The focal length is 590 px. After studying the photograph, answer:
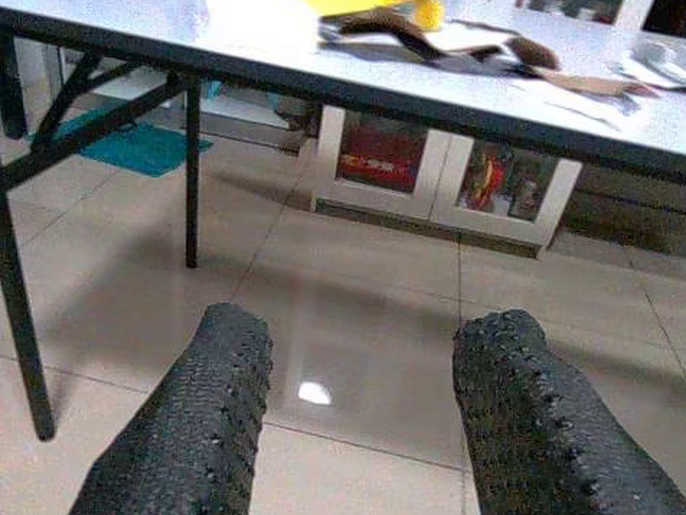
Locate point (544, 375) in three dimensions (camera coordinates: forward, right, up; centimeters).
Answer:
(7.8, 2.7, -1.6)

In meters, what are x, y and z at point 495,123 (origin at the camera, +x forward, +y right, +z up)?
(0.506, 0.129, 0.113)

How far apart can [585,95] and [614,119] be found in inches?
1.72

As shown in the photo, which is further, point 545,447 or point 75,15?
point 75,15

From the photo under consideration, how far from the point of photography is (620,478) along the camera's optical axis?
6.1 cm

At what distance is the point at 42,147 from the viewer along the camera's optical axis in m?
0.817

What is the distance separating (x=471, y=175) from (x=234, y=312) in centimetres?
158.3

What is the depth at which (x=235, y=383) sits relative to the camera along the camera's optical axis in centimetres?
7.5

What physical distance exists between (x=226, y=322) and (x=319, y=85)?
1.505ft

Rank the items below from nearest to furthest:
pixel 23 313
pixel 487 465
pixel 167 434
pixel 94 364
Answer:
pixel 167 434 → pixel 487 465 → pixel 23 313 → pixel 94 364

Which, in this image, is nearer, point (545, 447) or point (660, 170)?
point (545, 447)

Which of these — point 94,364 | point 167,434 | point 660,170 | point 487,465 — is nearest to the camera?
point 167,434

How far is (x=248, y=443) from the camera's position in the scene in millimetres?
82

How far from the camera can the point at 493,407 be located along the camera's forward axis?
8.8 cm

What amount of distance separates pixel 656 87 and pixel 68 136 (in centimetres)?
78.5

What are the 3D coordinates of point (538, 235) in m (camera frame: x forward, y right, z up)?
(1.640, 0.541, 0.058)

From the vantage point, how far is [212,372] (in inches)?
2.97

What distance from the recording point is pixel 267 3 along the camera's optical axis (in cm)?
57.7

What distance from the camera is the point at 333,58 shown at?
566 millimetres

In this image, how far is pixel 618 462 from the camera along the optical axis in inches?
2.50

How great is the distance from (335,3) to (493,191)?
3.454 ft

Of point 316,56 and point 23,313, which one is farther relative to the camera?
point 23,313

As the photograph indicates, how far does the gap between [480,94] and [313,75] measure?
0.152m
